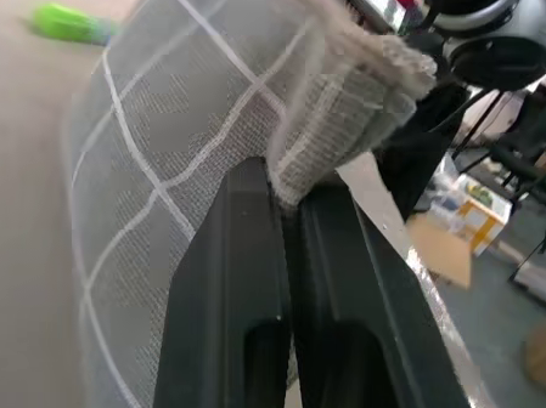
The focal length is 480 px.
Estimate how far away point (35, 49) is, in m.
0.30
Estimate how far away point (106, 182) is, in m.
0.16
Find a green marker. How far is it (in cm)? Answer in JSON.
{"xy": [58, 22], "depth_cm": 33.4}
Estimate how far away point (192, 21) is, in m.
0.16
